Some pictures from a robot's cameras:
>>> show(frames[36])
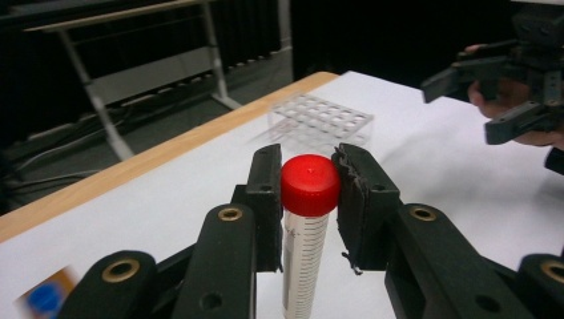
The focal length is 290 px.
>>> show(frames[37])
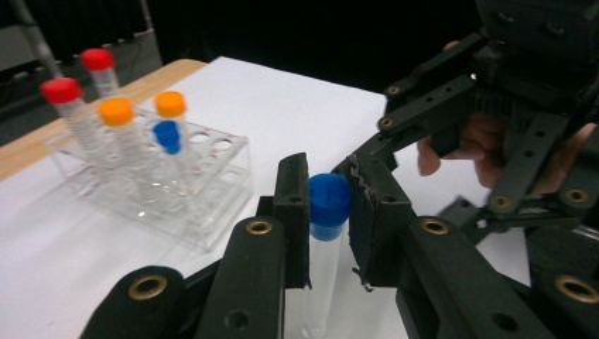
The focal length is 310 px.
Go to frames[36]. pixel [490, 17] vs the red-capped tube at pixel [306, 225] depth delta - 73.2 cm.
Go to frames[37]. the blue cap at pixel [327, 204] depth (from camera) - 8.9 cm.
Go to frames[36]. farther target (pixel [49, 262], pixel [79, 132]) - Pixel [79, 132].
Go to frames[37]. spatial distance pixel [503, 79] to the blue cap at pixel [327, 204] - 11.4 cm.
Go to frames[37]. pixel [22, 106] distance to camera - 152.8 cm.
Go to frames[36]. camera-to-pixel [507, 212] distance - 36.8 cm.
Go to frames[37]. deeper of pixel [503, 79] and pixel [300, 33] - Pixel [300, 33].
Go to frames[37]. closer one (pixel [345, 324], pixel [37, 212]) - Pixel [345, 324].
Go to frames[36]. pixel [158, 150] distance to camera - 56.9 cm.
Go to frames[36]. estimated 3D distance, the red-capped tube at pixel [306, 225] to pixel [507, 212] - 39.3 cm.
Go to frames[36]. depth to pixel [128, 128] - 186.9 cm.
